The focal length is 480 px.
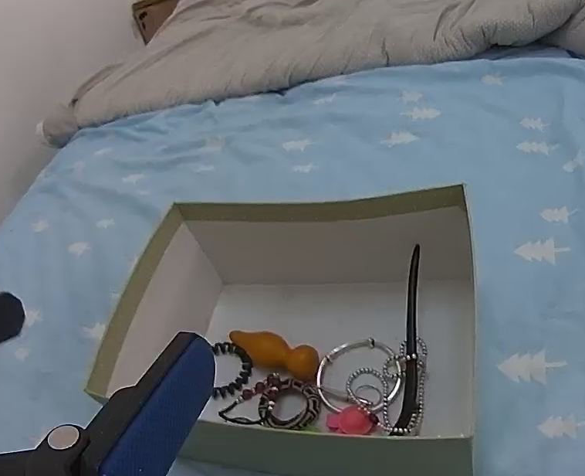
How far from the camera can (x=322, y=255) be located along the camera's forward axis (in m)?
0.38

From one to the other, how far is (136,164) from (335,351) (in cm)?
46.3

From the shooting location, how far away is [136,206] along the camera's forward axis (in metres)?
0.61

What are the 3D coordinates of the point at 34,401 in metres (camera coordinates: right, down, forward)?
(-0.280, 0.171, 0.426)

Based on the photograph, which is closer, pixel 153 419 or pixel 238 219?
pixel 153 419

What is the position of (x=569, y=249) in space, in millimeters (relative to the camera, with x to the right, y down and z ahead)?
(234, 14, 355)

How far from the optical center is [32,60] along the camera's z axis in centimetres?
121.5

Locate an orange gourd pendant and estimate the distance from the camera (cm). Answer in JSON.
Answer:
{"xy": [273, 351], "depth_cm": 36.7}

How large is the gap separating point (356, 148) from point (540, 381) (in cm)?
34.8

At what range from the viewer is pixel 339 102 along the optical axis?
0.63 m

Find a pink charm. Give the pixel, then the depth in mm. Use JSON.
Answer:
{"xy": [350, 418], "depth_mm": 317}

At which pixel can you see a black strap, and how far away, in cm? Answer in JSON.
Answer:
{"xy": [411, 303], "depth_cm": 33.2}

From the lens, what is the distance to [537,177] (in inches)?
16.76

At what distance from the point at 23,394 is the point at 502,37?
29.91 inches

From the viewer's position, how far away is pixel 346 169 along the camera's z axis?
1.745 ft

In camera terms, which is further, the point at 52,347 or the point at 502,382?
the point at 52,347

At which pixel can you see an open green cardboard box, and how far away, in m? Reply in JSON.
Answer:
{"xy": [133, 294], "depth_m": 0.341}

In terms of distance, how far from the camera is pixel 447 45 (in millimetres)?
616

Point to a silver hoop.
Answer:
[350, 365]

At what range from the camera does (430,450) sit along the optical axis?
0.21 meters

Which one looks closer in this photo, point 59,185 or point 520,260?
point 520,260

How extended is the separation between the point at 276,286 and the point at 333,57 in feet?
1.31
